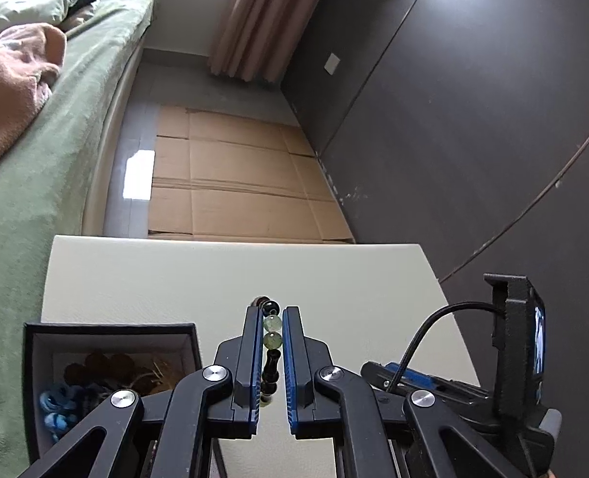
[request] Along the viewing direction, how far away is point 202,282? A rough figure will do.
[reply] 24 centimetres.
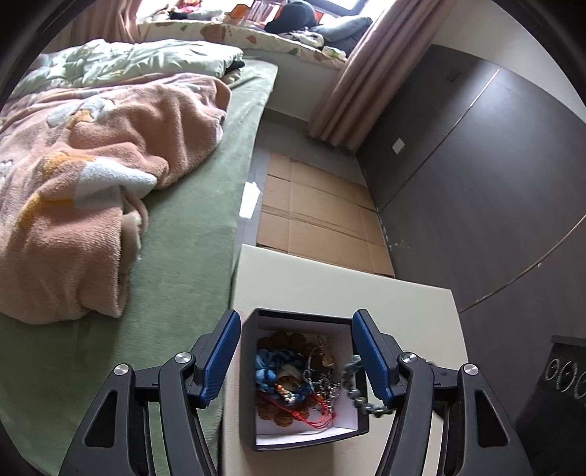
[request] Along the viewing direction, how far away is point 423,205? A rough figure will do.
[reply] 93 centimetres.
